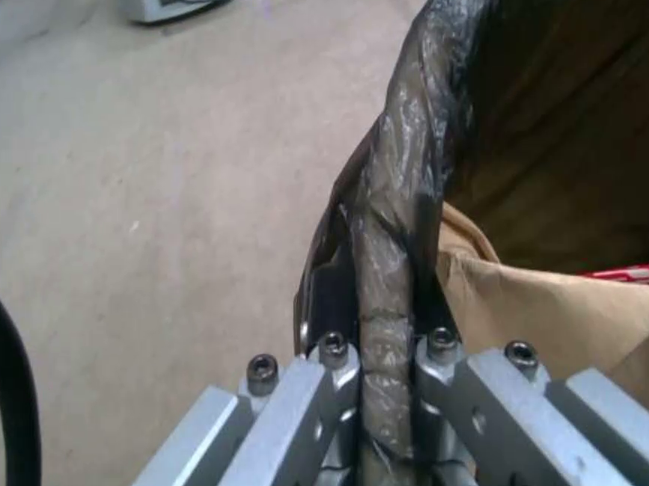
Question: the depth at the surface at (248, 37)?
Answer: It's 47.9 inches away.

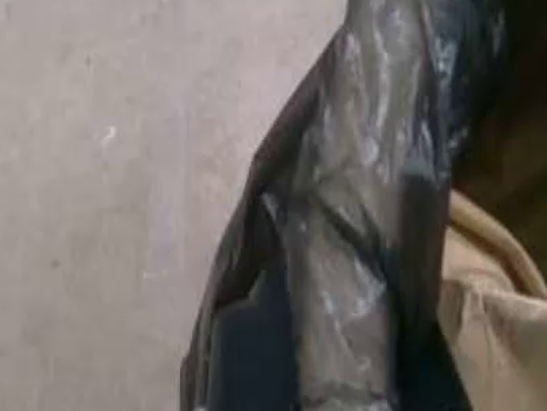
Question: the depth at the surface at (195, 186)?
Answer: It's 31.9 inches away.

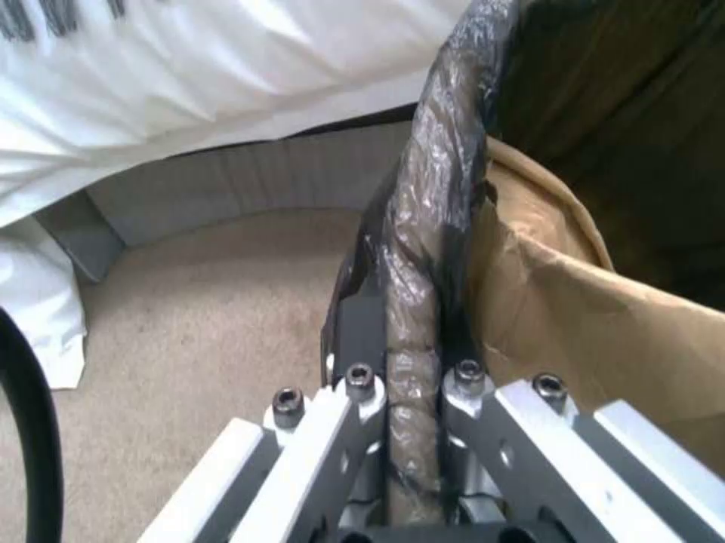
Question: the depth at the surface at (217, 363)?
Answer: It's 26.1 inches away.

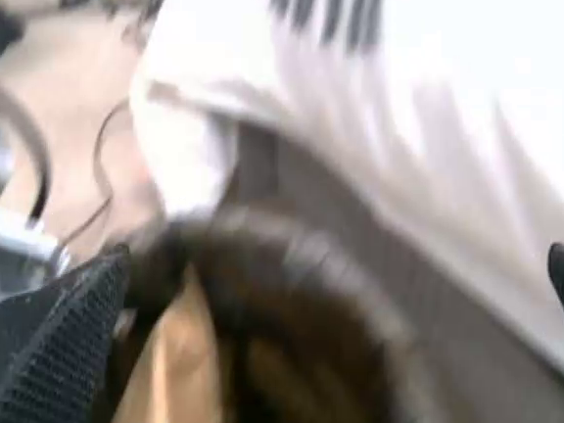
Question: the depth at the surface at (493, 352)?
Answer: It's 27.5 inches away.

